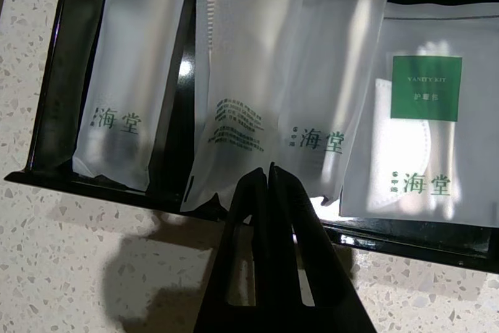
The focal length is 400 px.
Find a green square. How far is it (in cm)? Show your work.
Position in the image: (427, 75)
Opposite edges: (392, 86), (459, 89)
Apparent size = √((459 - 392)² + (89 - 86)²) = 67 px
Physical size ≈ 2.8 cm
Depth = focal length · physical size / apparent size = 400 · 2.8 / 67 = 16.7 cm
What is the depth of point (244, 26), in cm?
16.5
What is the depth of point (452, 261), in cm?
13.7
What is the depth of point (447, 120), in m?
0.17
